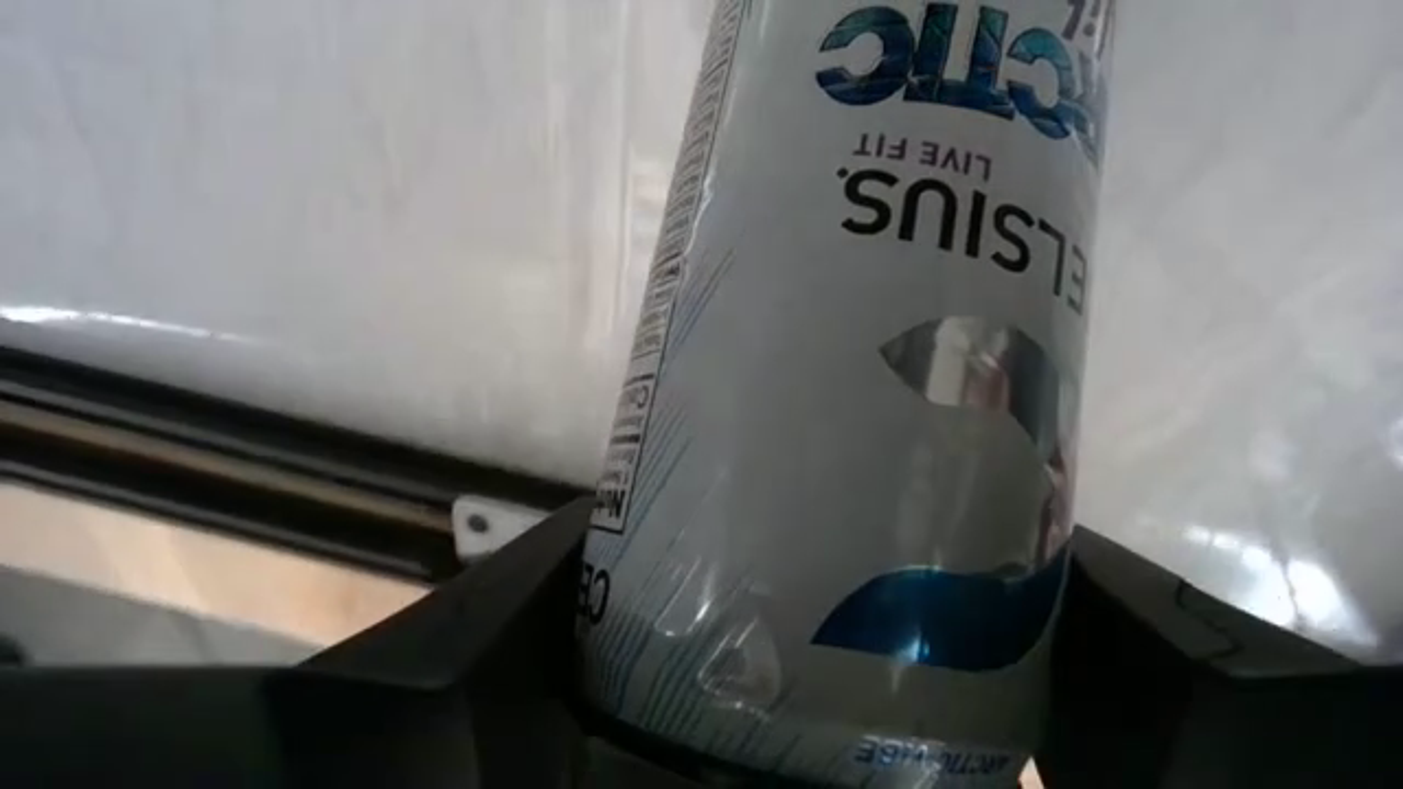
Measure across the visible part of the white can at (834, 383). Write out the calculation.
Real size ≈ 4.4 cm
Edges: (631, 368), (1079, 402)
Apparent size = √((1079 − 631)² + (402 − 368)²) = 449 px
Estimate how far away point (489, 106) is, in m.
0.192
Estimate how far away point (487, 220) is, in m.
0.214
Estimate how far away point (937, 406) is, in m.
0.059
